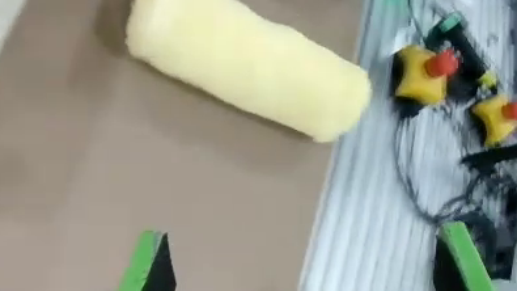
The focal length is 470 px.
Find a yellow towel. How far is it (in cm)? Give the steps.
Location: (244, 50)
Edges: (218, 98), (262, 18)
Size in the image = √((262 − 218)² + (98 − 18)²) = 91 px
True size ≈ 7.4 cm
Depth = focal length × true size / size in the image = 470 × 7.4 / 91 = 38.2 cm
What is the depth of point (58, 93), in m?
0.332
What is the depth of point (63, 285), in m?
0.301
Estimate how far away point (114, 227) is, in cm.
33.4
